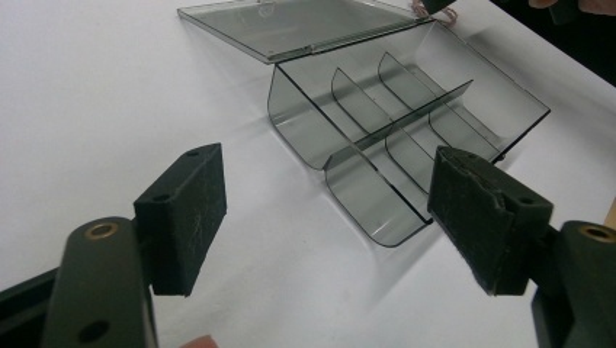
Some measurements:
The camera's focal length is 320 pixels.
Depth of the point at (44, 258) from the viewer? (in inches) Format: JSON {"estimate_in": 5.4}
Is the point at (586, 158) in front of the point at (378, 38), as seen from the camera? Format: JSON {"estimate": false}
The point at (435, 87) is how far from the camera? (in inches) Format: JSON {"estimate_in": 11.9}
